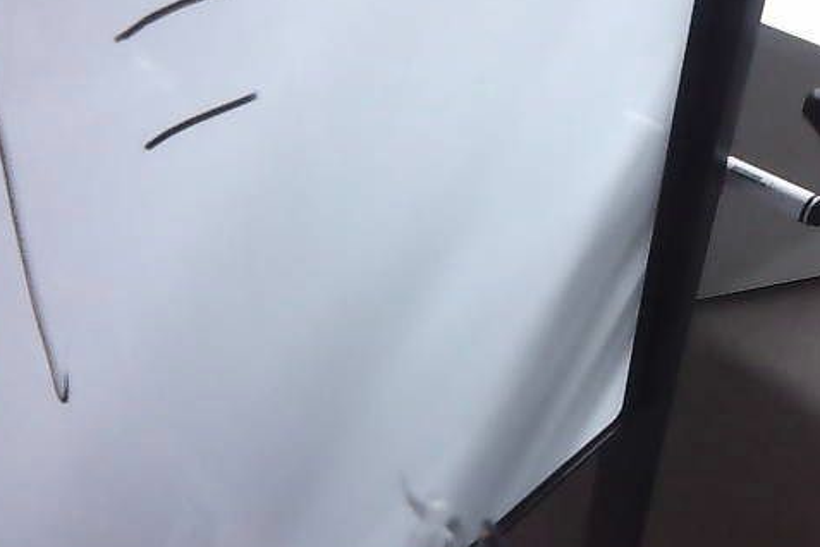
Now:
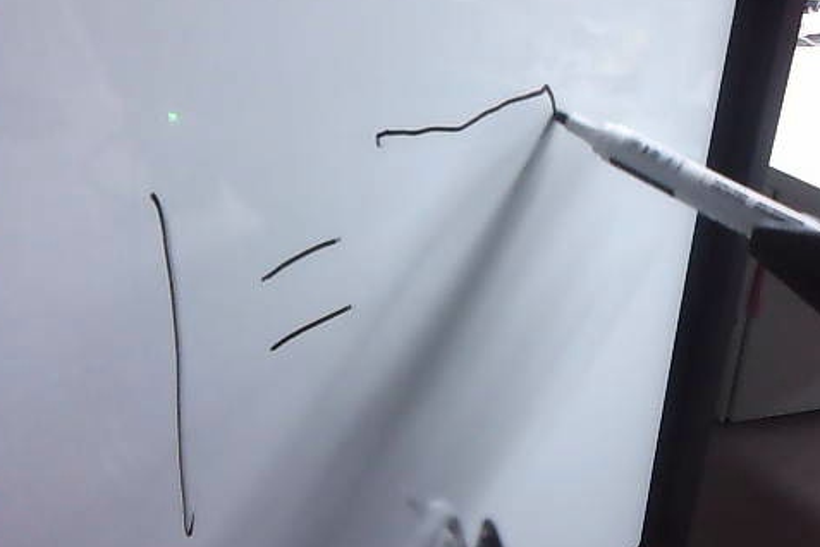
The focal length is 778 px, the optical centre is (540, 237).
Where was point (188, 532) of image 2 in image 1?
[62, 399]
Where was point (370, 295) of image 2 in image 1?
[282, 80]
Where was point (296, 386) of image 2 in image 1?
[190, 202]
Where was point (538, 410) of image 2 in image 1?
[509, 253]
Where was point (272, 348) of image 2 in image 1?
[148, 145]
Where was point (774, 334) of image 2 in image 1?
[740, 209]
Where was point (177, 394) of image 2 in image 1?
[11, 203]
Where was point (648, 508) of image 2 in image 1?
[630, 369]
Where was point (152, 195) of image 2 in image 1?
out of view
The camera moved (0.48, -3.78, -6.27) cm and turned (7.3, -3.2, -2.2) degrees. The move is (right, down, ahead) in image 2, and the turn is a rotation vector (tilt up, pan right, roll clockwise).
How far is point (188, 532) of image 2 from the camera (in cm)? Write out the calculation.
Match in image 1: (62, 399)
Lens distortion: small
With the camera's turn undone = (62, 399) rotated by (-7.3, 3.2, 2.2) degrees = (98, 481)
Shift in x = 98 - 188 = -90 px
Pixels from centre = 98 - 540 = -442 px
Depth = (focal length * move right - pixels from centre * move ahead) / shift = (778 * 0.48 - (-442) * (-6.27)) / (-90) = (373.44 - 2771.34) / (-90) = -2397.9 / (-90) = 26.6 cm
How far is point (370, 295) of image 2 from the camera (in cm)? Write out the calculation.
Match in image 1: (282, 80)
Lens distortion: small
With the camera's turn undone = (282, 80) rotated by (-7.3, 3.2, 2.2) degrees = (338, 174)
Shift in y = 174 - 295 = -121 px
Pixels from centre = 174 - 237 = -63 px
Depth = (focal length * move down - pixels from centre * move ahead) / shift = (778 * (-3.78) - (-63) * (-6.27)) / (-121) = (-2940.84 - 395.01) / (-121) = -3335.85 / (-121) = 27.6 cm
